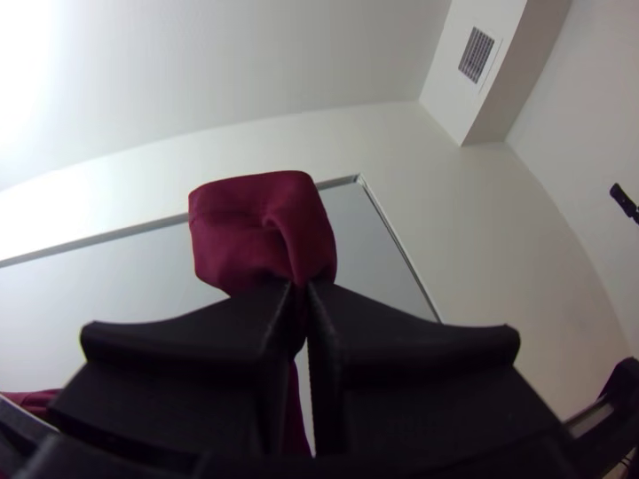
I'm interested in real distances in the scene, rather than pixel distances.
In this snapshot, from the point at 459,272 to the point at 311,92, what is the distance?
2.987 feet

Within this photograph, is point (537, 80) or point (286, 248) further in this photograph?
point (537, 80)

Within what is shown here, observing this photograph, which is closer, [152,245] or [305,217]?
[305,217]

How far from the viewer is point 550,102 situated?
1055mm

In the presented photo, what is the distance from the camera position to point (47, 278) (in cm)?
64.6

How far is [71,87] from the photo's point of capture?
715 millimetres

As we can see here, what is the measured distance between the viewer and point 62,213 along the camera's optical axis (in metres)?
0.780

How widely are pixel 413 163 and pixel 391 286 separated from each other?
1.857 feet

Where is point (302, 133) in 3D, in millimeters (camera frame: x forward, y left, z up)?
(1150, 66, 417)

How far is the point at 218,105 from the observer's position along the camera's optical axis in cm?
105.7

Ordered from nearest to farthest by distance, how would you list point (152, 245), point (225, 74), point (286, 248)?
point (286, 248) → point (152, 245) → point (225, 74)

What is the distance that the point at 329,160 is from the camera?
1.100 metres

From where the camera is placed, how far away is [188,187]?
36.50 inches

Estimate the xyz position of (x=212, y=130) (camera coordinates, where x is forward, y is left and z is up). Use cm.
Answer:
(108.0, 41.6, 41.8)

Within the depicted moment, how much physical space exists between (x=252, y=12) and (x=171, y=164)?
1.991 feet

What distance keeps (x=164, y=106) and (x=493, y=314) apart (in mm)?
1408

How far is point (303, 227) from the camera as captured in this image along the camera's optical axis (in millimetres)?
110
